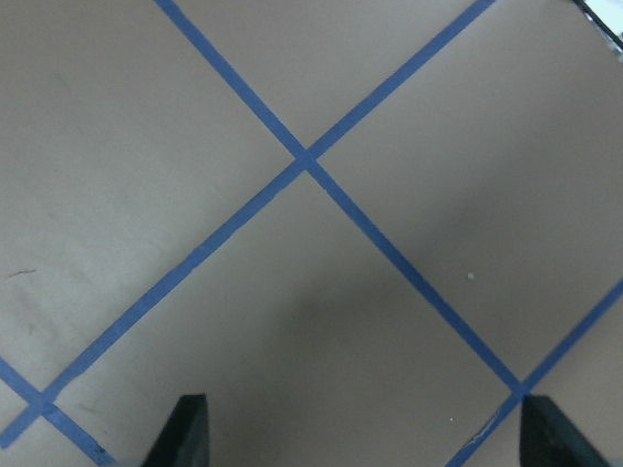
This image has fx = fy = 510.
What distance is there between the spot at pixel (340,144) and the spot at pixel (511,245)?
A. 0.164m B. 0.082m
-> A.
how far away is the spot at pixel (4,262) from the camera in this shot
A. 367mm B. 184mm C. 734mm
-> A.
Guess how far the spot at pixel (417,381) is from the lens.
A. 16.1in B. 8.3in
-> A.
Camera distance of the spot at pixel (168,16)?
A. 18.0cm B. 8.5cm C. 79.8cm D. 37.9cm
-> D.
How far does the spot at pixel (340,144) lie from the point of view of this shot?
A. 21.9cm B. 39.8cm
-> B.
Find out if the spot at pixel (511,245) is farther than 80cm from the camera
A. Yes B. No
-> B.
